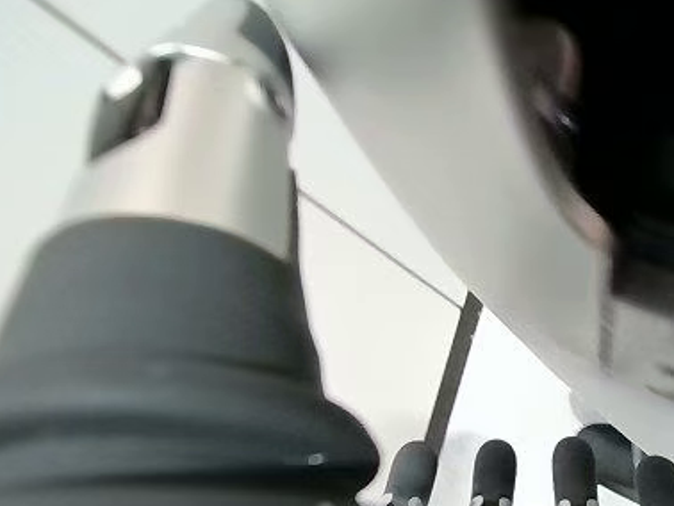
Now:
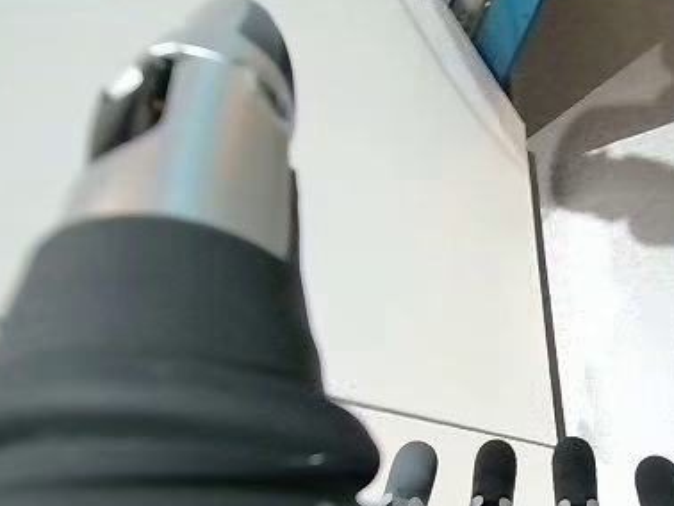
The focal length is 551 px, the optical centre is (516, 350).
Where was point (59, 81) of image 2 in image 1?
out of view
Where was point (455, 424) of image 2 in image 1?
[342, 230]
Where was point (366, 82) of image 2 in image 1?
out of view
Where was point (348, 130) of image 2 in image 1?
out of view
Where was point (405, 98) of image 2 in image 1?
out of view
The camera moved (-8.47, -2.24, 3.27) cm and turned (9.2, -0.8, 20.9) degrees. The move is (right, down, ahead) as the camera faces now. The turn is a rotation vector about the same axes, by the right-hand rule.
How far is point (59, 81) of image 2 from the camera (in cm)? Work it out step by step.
Match in image 1: out of view, so can't triangulate
Depth: about 18.2 cm
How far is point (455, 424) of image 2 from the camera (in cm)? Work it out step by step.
Match in image 1: (342, 230)
Lens distortion: small
Without the rotation = (342, 230) rotated by (-9.2, 0.8, -20.9) degrees = (337, 386)
Shift in x = 337 - 455 = -118 px
Pixels from centre = 337 - 516 = -179 px
Depth = (focal length * move right - pixels from centre * move ahead) / shift = (551 * (-8.47) - (-179) * 3.27) / (-118) = (-4666.97 - (-585.33)) / (-118) = -4081.64 / (-118) = 34.6 cm
